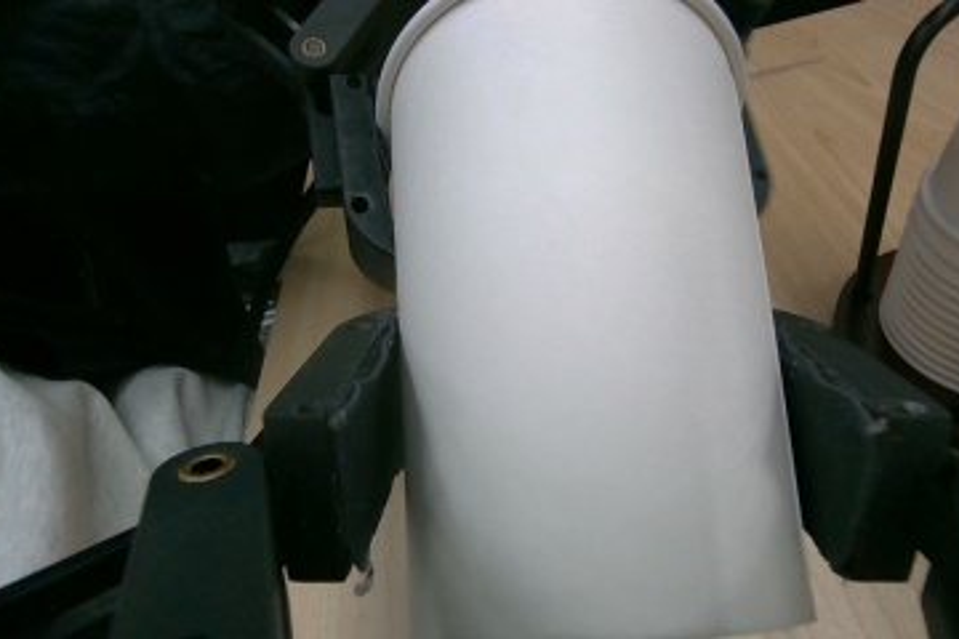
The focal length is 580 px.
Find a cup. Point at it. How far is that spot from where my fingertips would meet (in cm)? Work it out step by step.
Where the fingertips would meet: pixel (574, 352), depth: about 11.2 cm
Cup: pixel (592, 320), depth: about 7.3 cm
Ahead = object depth - fingertip depth = 7.3 - 11.2 = -3.9 cm
Right of the fingertips: about -0.1 cm
Down from the fingertips: about -0.6 cm
Straight-line distance = sqrt(ahead^2 + right^2 + down^2) = sqrt((-3.9)^2 + (-0.1)^2 + (-0.6)^2) = 3.9 cm
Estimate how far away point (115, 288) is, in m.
0.32
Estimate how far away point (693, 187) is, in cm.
8.0
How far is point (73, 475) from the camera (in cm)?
24.0
